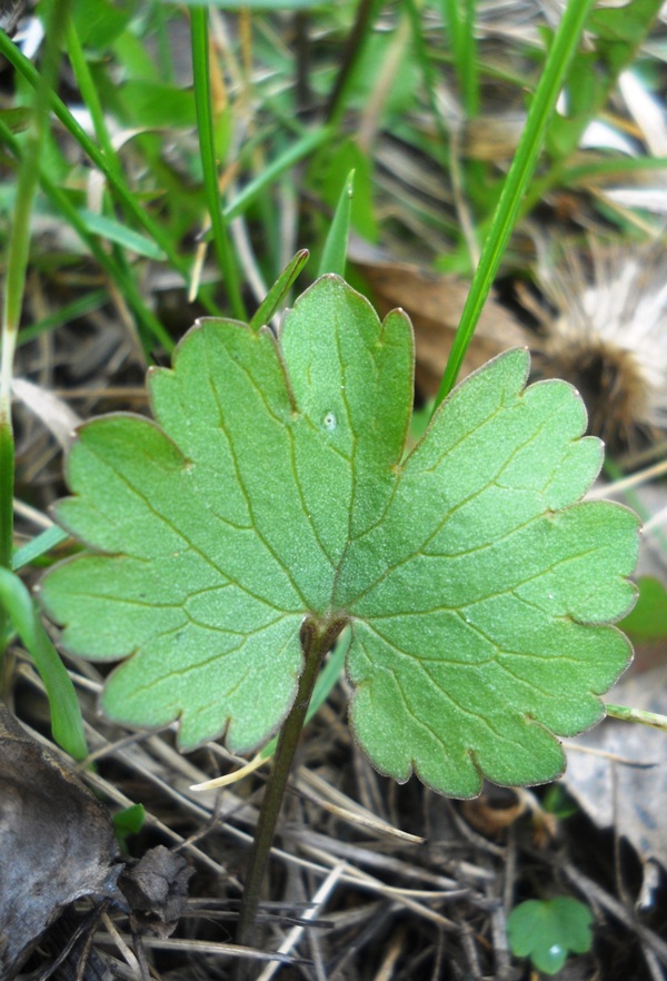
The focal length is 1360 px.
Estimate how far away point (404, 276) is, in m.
0.167
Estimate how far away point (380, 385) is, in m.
0.113
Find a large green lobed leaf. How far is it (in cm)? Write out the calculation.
Position in the image: (349, 547)
Endpoints: (69, 481), (625, 610)
Span in pixels = sqrt((625 - 69)^2 + (610 - 481)^2) = 571 px
Real span ≈ 4.7 cm
Distance from the camera = focal length * real span / span in pixels = 1360 * 4.7 / 571 = 11.2 cm
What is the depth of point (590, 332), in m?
0.163
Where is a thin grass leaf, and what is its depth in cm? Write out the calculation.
Position in the image: (277, 170)
Endpoints: (207, 236), (330, 127)
Span in pixels = sqrt((330 - 207)^2 + (236 - 127)^2) = 164 px
Real span ≈ 1.9 cm
Distance from the camera = focal length * real span / span in pixels = 1360 * 1.9 / 164 = 15.8 cm
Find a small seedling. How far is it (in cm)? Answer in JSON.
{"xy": [549, 931], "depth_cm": 13.1}
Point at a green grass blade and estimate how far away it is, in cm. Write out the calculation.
Position in the image: (210, 158)
Endpoints: (192, 11), (235, 316)
Span in pixels = sqrt((235 - 192)^2 + (316 - 11)^2) = 308 px
Real span ≈ 2.9 cm
Distance from the camera = focal length * real span / span in pixels = 1360 * 2.9 / 308 = 12.8 cm
